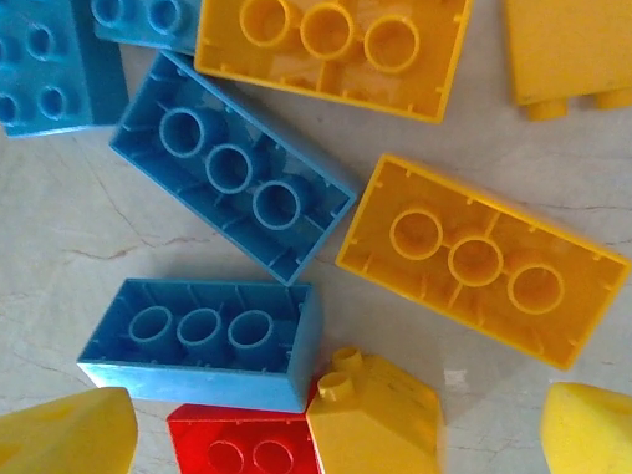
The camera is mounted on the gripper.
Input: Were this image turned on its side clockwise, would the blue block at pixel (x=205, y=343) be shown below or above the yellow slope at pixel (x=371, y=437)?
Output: above
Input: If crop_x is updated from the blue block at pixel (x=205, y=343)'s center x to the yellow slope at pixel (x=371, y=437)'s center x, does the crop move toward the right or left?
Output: right
